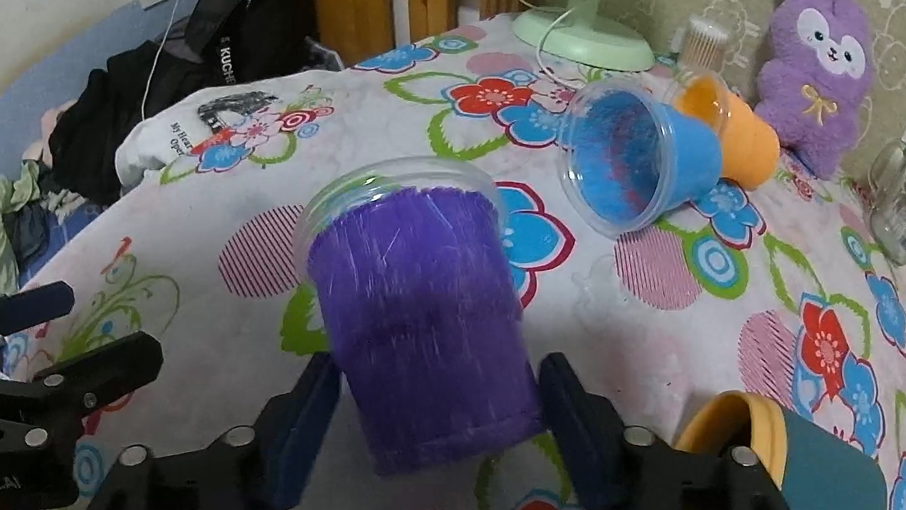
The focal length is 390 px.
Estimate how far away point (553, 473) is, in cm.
12.0
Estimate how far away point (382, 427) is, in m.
0.09
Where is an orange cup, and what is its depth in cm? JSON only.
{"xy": [749, 144], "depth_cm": 18.2}
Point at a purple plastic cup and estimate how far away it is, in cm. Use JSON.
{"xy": [397, 246], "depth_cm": 10.2}
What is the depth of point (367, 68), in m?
0.32
